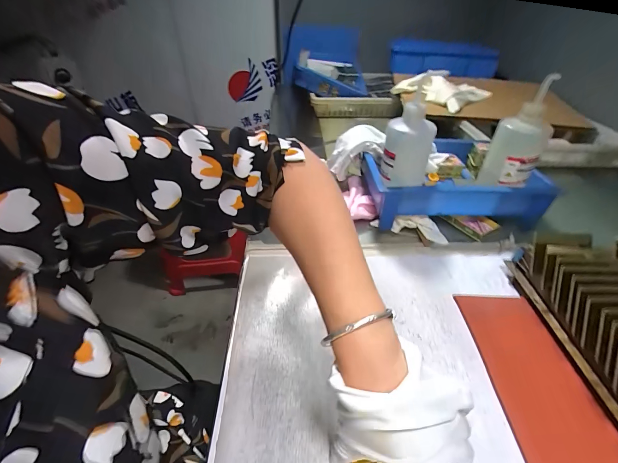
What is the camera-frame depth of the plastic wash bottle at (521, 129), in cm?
45.0
